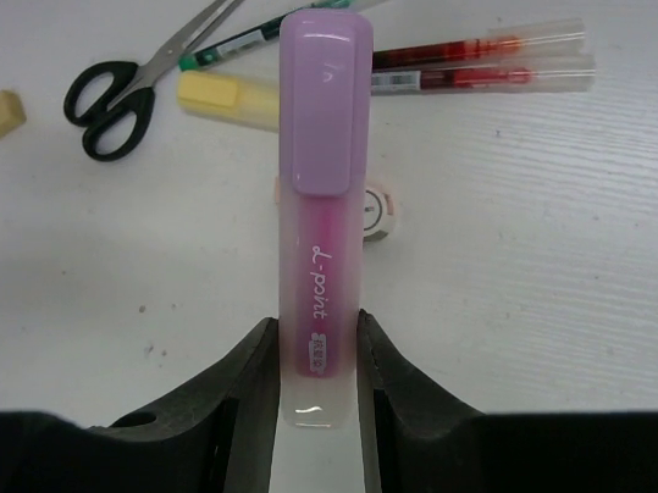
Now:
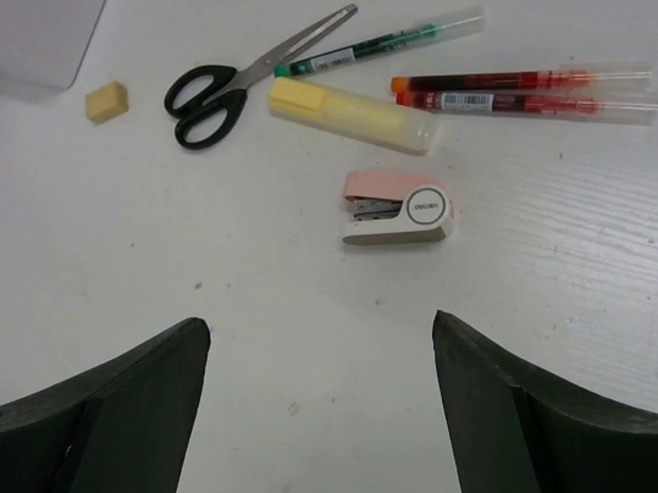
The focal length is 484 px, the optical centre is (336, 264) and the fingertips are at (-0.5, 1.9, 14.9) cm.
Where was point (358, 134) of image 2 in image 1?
[281, 128]
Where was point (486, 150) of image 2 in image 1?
[419, 134]
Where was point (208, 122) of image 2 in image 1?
[117, 129]
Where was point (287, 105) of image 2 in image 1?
[200, 104]
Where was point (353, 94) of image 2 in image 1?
[269, 83]
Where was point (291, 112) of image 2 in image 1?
[205, 111]
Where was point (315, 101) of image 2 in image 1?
[229, 98]
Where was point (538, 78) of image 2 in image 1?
[466, 49]
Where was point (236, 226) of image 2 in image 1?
[169, 241]
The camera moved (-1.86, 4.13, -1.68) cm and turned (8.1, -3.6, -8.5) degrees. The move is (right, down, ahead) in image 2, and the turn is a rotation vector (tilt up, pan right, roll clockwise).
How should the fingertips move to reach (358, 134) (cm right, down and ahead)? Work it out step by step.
Match in image 1: (281, 128)
Lens distortion: small
Corrected for the turn = (281, 128) rotated by (-8.1, 3.6, 8.5) degrees = (328, 196)
Parallax in y = 196 − 134 = 62 px
Pixels from centre = 196 − 264 = -68 px
Depth = (focal length × move down − pixels from centre × move ahead) / parallax = (484 × 4.13 − (-68) × (-1.68)) / 62 = (1998.92 − 114.24) / 62 = 1884.68 / 62 = 30.4 cm
Right of the camera = (x − centre x) × depth / focal length = (358 − 336) × 30.4 / 484 = 1.4 cm
Down from the camera = (y − centre y) × depth / focal length = (134 − 264) × 30.4 / 484 = -8.2 cm
Offset = (right, down, depth) − fingertips = (1.4, -8.2, 30.4) − (-0.5, 1.9, 14.9) = (1.9, -10.1, 15.5) cm
If I closed now, would that point be between the fingertips? no
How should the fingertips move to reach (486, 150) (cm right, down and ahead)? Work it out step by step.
Match in image 1: (419, 134)
Lens distortion: small
Corrected for the turn = (419, 134) rotated by (-8.1, 3.6, 8.5) degrees = (461, 219)
Parallax in y = 219 − 150 = 69 px
Pixels from centre = 219 − 264 = -45 px
Depth = (focal length × move down − pixels from centre × move ahead) / parallax = (484 × 4.13 − (-45) × (-1.68)) / 69 = (1998.92 − 75.6) / 69 = 1923.32 / 69 = 27.9 cm
Right of the camera = (x − centre x) × depth / focal length = (486 − 336) × 27.9 / 484 = 8.6 cm
Down from the camera = (y − centre y) × depth / focal length = (150 − 264) × 27.9 / 484 = -6.6 cm
Offset = (right, down, depth) − fingertips = (8.6, -6.6, 27.9) − (-0.5, 1.9, 14.9) = (9.1, -8.5, 13.0) cm
If I closed now, would that point be between the fingertips? no
